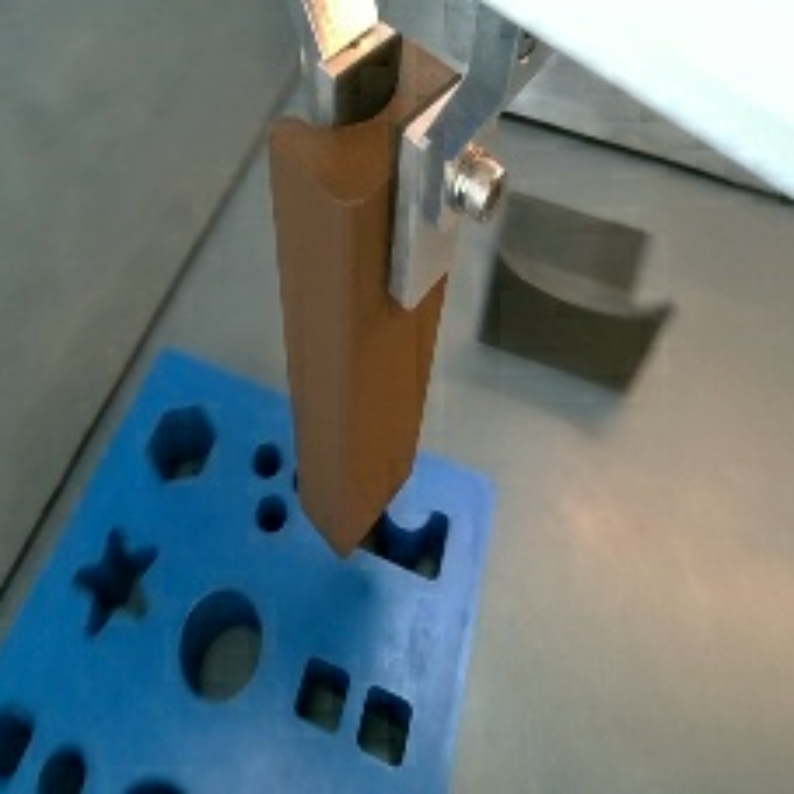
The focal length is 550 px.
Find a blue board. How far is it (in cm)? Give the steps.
Location: (187, 631)
Edges: (48, 569), (453, 733)
Size in the image = √((453 - 48)² + (733 - 569)²) = 437 px
Real size ≈ 22.5 cm
Depth = focal length · real size / size in the image = 550 · 22.5 / 437 = 28.3 cm
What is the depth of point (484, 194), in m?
0.117
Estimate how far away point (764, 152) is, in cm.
6.4
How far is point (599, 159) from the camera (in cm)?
55.1
